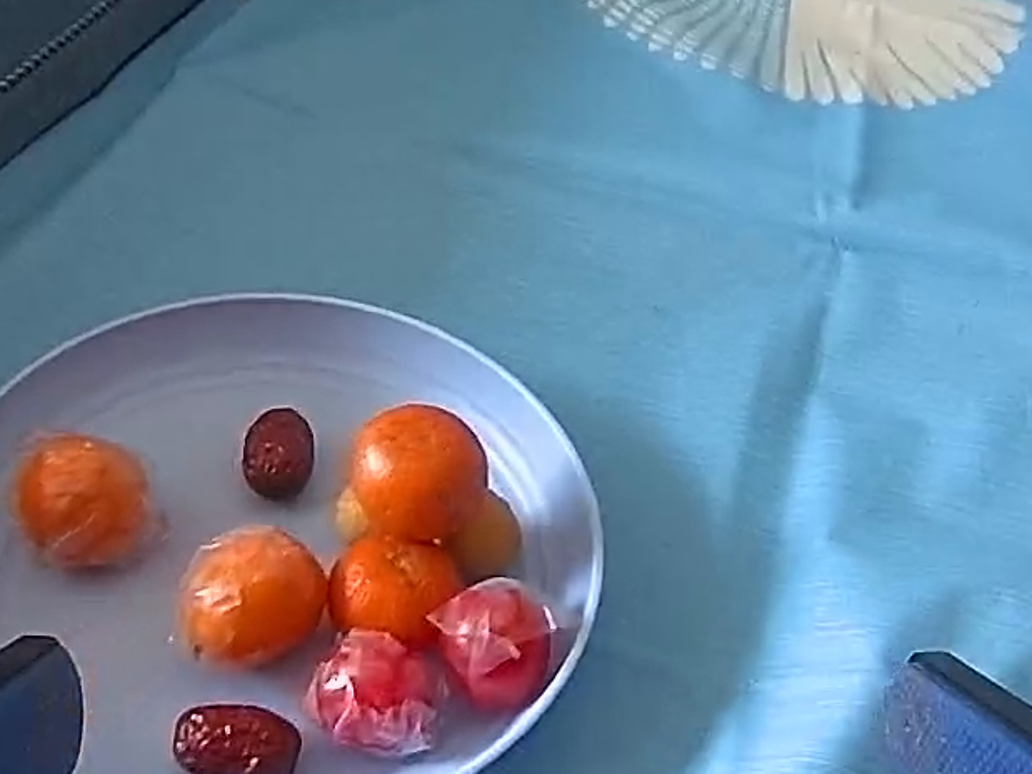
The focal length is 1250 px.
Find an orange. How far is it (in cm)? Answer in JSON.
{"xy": [390, 588], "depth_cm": 32.7}
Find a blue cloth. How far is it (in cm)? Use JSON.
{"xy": [964, 377], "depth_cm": 44.0}
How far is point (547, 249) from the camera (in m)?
0.481
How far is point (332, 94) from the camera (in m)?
0.548
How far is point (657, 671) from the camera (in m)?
0.344
